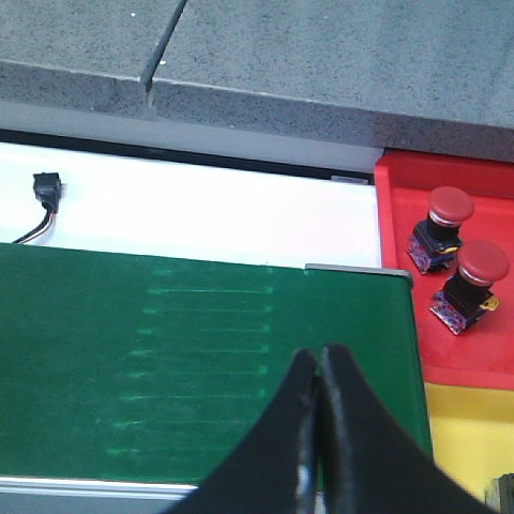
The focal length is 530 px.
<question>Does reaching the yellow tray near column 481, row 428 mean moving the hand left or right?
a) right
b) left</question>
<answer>a) right</answer>
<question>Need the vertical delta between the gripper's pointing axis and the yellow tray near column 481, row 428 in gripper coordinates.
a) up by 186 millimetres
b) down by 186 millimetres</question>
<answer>b) down by 186 millimetres</answer>
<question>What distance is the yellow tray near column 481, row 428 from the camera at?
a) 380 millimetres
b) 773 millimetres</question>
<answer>a) 380 millimetres</answer>
